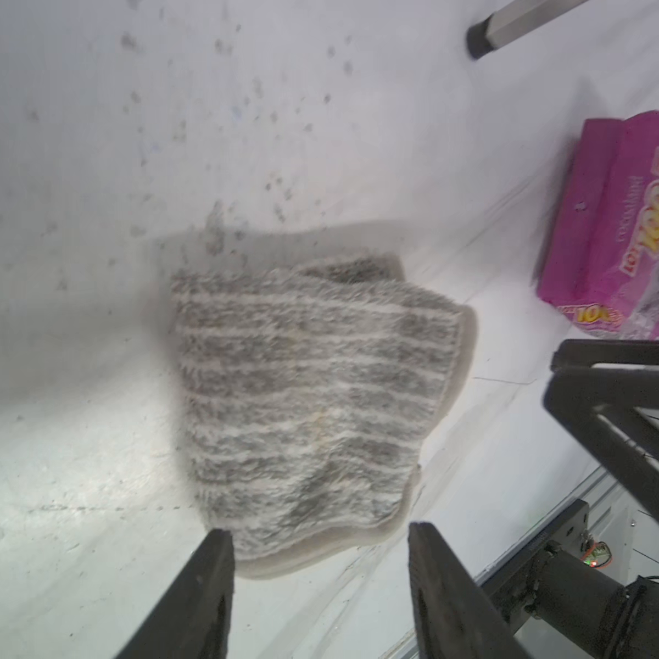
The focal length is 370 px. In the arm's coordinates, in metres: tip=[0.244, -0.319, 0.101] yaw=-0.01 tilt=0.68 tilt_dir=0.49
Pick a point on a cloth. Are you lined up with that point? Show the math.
Cloth: pixel (325, 353)
Where the gripper would land if it went straight down: (215, 448)
Error right in the picture ≈ 0.045 m
Error up in the picture ≈ 0.031 m
Picture right, in the arm's axes = (cos(yaw), sin(yaw)) = (cos(-0.01), sin(-0.01)) = (1.000, -0.010)
Picture up, in the arm's axes = (-sin(yaw), cos(yaw)) = (0.010, 1.000)
Move = error right × picture right + error up × picture up = 0.045 × (1.000, -0.010) + 0.031 × (0.010, 1.000) = (0.045, 0.031) m
New position = tip + move = (0.244, -0.319) + (0.045, 0.031) = (0.289, -0.288) m
Distance to move = √(0.045² + 0.031²) = 0.055 m
Lined up (within 0.02 m)? 0.055 ≥ 0.02, so no
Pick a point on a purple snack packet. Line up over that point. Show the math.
Purple snack packet: pixel (618, 280)
Where the gripper would land if it went straight down: (215, 448)
Error right in the picture ≈ 0.274 m
Error up in the picture ≈ 0.055 m
Picture right, in the arm's axes = (cos(yaw), sin(yaw)) = (cos(-0.01), sin(-0.01)) = (1.000, -0.010)
Picture up, in the arm's axes = (-sin(yaw), cos(yaw)) = (0.010, 1.000)
Move = error right × picture right + error up × picture up = 0.274 × (1.000, -0.010) + 0.055 × (0.010, 1.000) = (0.275, 0.052) m
New position = tip + move = (0.244, -0.319) + (0.275, 0.052) = (0.519, -0.267) m
Distance to move = √(0.275² + 0.052²) = 0.280 m
Lined up to begin with (within 0.02 m)? 0.280 ≥ 0.02, so no
